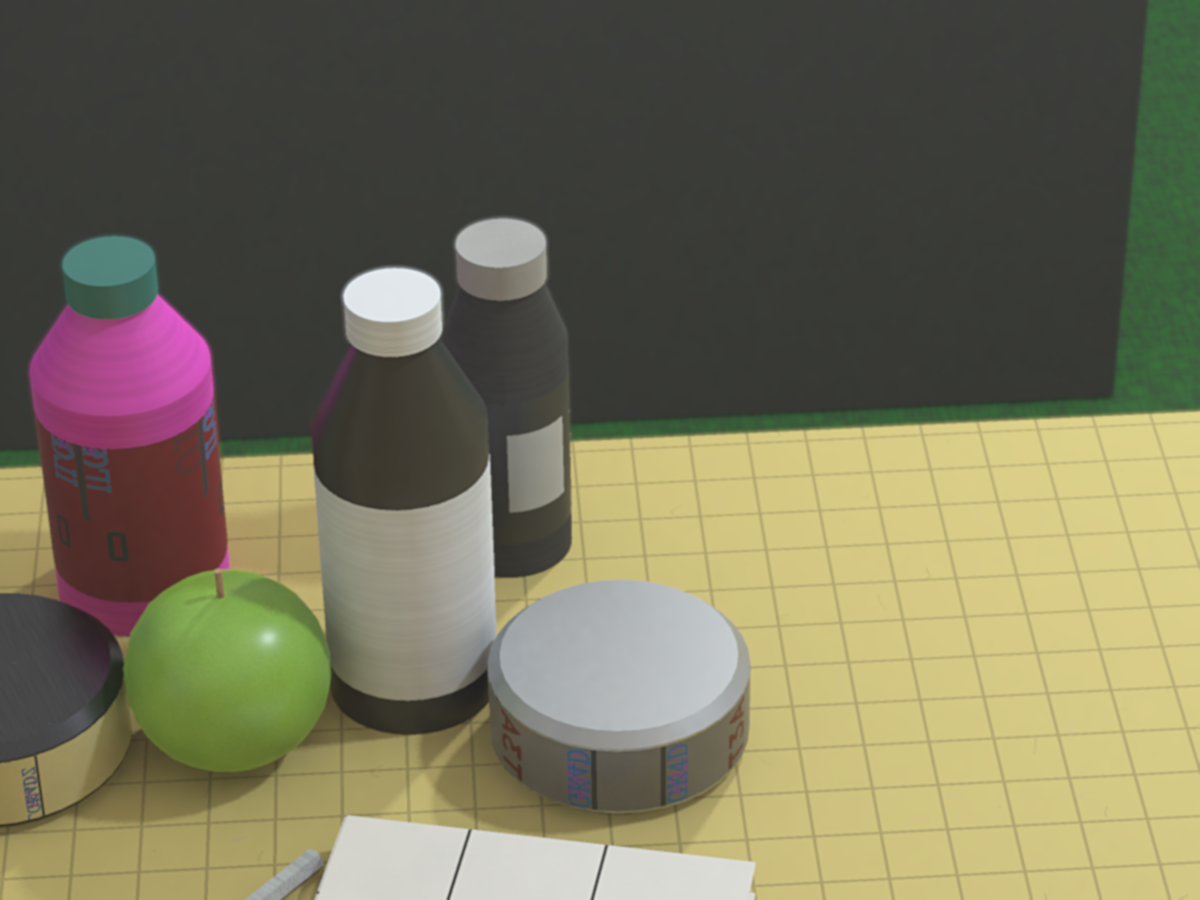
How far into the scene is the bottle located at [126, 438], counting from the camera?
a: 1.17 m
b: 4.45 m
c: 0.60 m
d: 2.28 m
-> a
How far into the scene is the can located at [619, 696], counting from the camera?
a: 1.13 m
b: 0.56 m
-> a
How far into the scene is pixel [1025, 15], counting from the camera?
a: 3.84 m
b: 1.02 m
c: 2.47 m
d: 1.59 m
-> c
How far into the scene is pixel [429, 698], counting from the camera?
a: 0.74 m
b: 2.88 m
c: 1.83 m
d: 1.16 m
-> d
